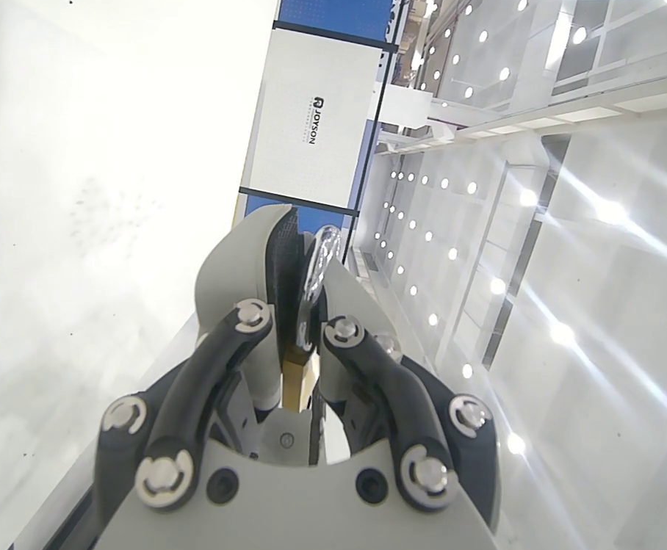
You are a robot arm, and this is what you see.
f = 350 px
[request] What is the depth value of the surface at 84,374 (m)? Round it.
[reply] 0.3 m
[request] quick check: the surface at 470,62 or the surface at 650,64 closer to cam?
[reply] the surface at 650,64
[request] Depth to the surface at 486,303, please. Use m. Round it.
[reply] 8.8 m
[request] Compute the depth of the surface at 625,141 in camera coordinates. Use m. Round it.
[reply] 6.3 m
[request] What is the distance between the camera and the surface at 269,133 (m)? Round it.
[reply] 2.9 m
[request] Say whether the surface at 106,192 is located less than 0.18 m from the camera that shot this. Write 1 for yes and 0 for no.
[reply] 0
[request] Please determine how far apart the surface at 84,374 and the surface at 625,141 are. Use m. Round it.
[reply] 8.5 m
